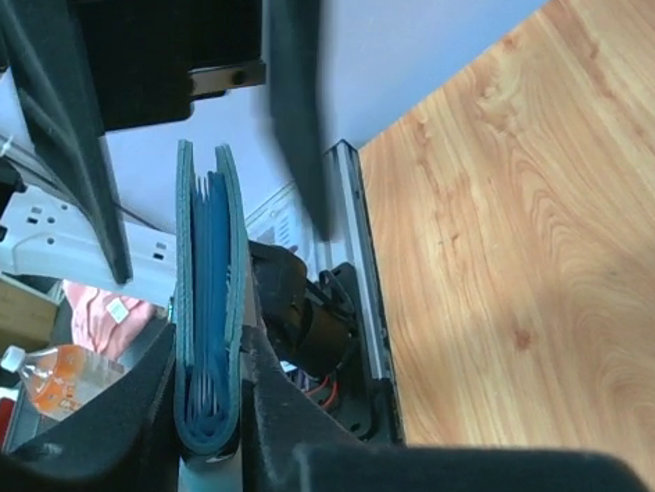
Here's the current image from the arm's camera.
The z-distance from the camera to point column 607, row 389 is 404 millimeters.
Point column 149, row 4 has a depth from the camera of 188 millimeters.
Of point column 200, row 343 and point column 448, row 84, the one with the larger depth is point column 448, row 84.
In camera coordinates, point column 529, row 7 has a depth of 672 millimeters.
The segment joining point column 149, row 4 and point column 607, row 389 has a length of 360 millimeters.
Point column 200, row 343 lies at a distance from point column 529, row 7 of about 660 millimeters.
